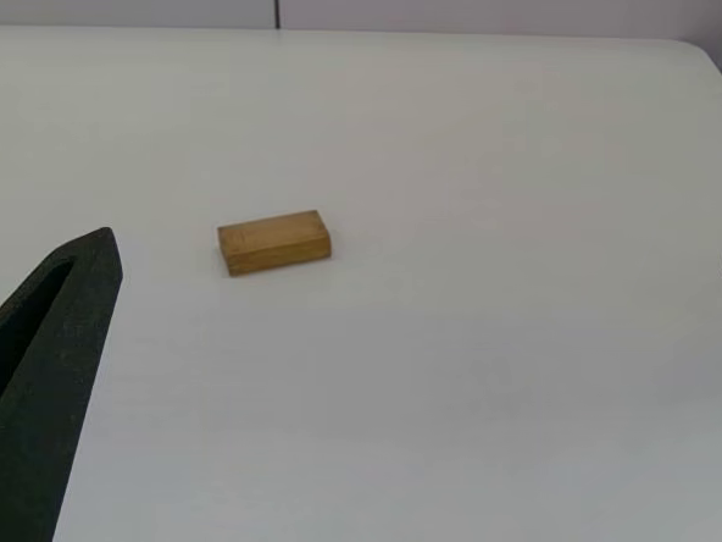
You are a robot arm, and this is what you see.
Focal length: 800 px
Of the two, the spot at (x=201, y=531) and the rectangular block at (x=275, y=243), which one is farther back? The rectangular block at (x=275, y=243) is the more distant one.
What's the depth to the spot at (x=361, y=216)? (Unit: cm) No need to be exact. Depth: 50cm.
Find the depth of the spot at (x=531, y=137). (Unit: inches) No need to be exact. Maybe 23in.
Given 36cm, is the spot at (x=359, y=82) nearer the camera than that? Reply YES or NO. NO
